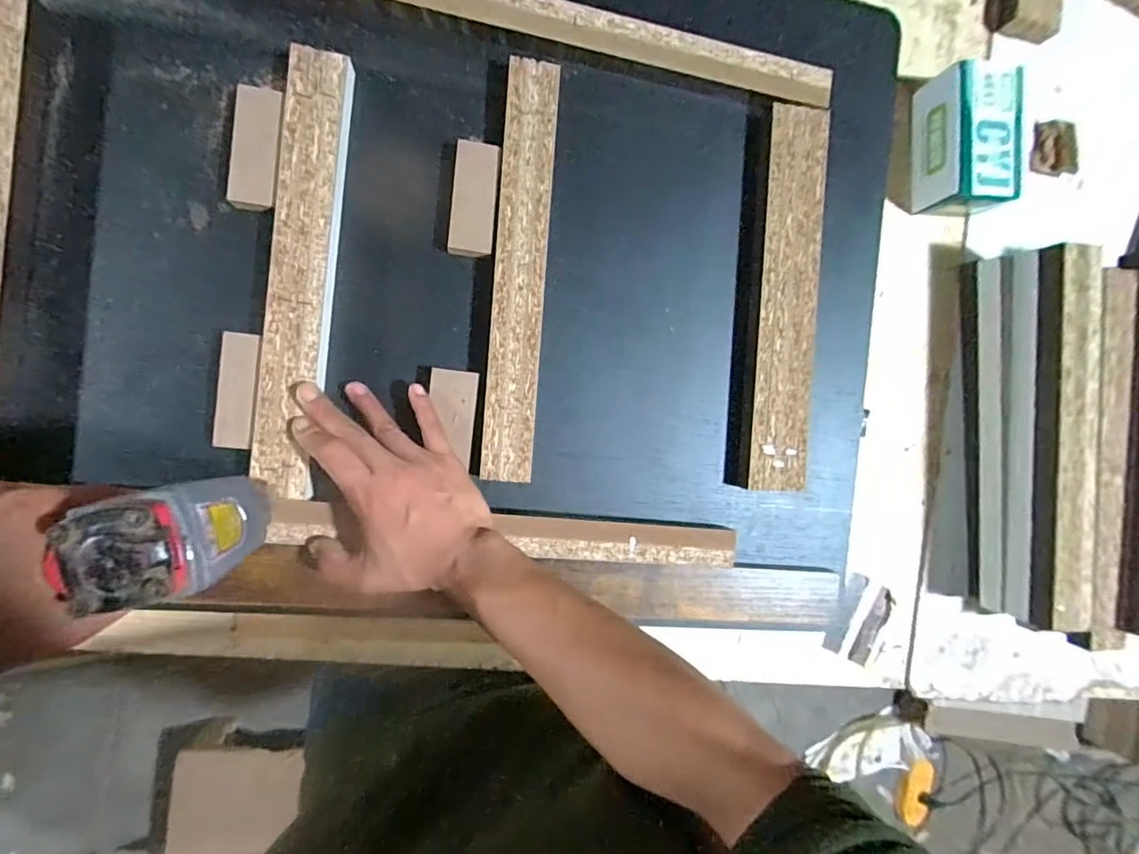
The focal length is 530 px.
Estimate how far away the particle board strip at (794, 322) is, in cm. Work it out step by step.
Edges: (801, 106), (777, 490)
True size ~ 31.6 cm
Apparent size = sqrt((801 - 777)**2 + (490 - 106)**2) = 385 px
Distance from the camera = focal length * true size / apparent size = 530 * 31.6 / 385 = 43.5 cm
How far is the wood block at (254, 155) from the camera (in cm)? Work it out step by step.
Edges: (261, 87), (249, 210)
True size ~ 8.6 cm
Apparent size = sqrt((261 - 249)**2 + (210 - 87)**2) = 124 px
Distance from the camera = focal length * true size / apparent size = 530 * 8.6 / 124 = 36.8 cm
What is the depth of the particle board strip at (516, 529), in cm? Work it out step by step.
Edges: (270, 520), (735, 547)
True size ~ 35.3 cm
Apparent size = sqrt((735 - 270)**2 + (547 - 520)**2) = 466 px
Distance from the camera = focal length * true size / apparent size = 530 * 35.3 / 466 = 40.1 cm
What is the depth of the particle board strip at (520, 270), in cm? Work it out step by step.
Edges: (536, 60), (503, 483)
True size ~ 32.5 cm
Apparent size = sqrt((536 - 503)**2 + (483 - 60)**2) = 424 px
Distance from the camera = focal length * true size / apparent size = 530 * 32.5 / 424 = 40.6 cm
